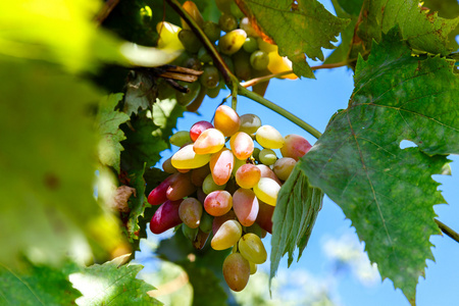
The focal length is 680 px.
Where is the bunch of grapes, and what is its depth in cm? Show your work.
Pixel: (225, 187)
Endpoints: (230, 287), (246, 115)
Apparent size = √((246 − 230)² + (287 − 115)²) = 173 px
Physical size ≈ 12.6 cm
Depth = focal length × physical size / apparent size = 680 × 12.6 / 173 = 49.5 cm
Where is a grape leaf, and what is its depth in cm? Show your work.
Pixel: (294, 216)
Endpoints: (269, 282), (301, 161)
Apparent size = √((301 − 269)² + (282 − 161)²) = 125 px
Physical size ≈ 8.3 cm
Depth = focal length × physical size / apparent size = 680 × 8.3 / 125 = 45.2 cm
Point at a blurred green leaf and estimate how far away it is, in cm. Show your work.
Pixel: (110, 131)
Endpoints: (110, 165), (111, 94)
Apparent size = √((111 − 110)² + (165 − 94)²) = 71 px
Physical size ≈ 5.5 cm
Depth = focal length × physical size / apparent size = 680 × 5.5 / 71 = 52.7 cm
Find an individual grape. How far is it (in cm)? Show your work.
Pixel: (236, 271)
Endpoints: (235, 253), (238, 291)
Apparent size = √((238 − 235)² + (291 − 253)²) = 38 px
Physical size ≈ 2.7 cm
Depth = focal length × physical size / apparent size = 680 × 2.7 / 38 = 48.3 cm
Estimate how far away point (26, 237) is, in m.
0.227
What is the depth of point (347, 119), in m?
0.504
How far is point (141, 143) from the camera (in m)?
0.607
